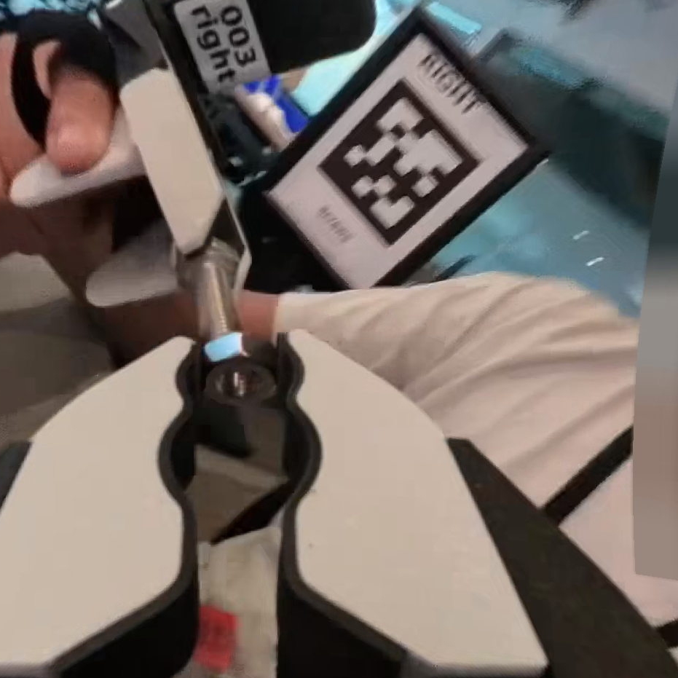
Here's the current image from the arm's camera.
* **nearest pick (point (94, 641), point (508, 139)):** point (94, 641)
* **distance camera to point (563, 479):** 0.419m
* **point (336, 540) depth:** 0.076m
* **depth at point (129, 146):** 0.165m
* **camera range to point (340, 461):** 0.090m
* **camera depth of point (172, 216):** 0.149m
